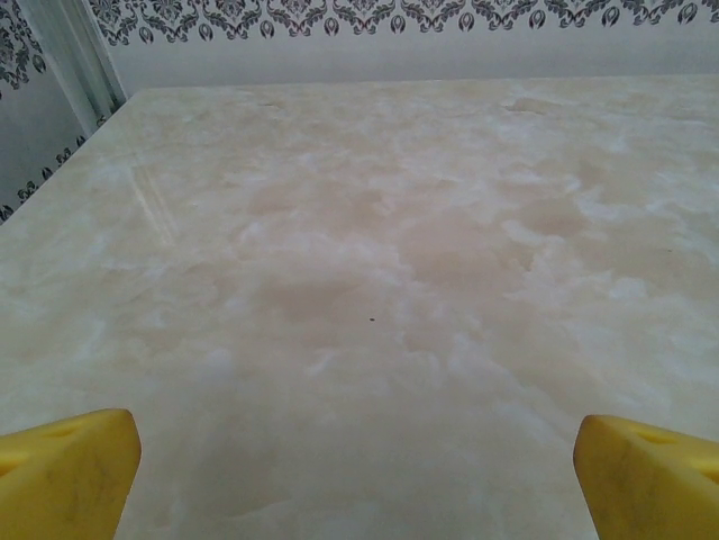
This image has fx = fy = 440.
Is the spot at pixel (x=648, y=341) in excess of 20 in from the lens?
no
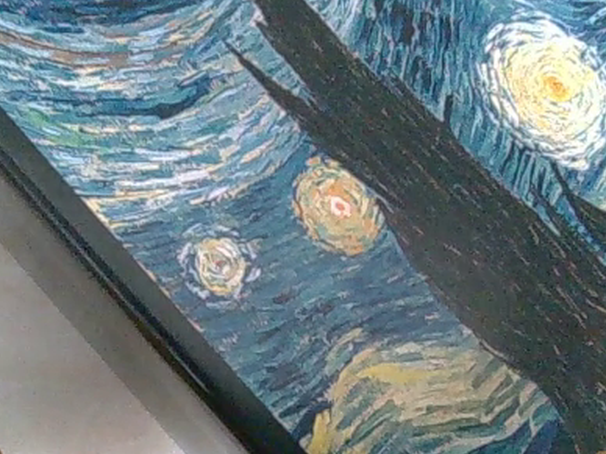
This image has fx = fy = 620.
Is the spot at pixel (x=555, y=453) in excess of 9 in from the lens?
no
